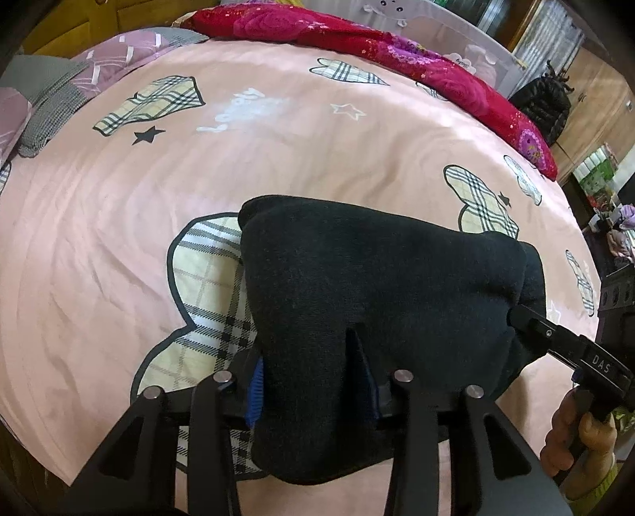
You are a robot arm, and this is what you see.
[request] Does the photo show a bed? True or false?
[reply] True
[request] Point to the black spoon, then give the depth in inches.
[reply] Not in view
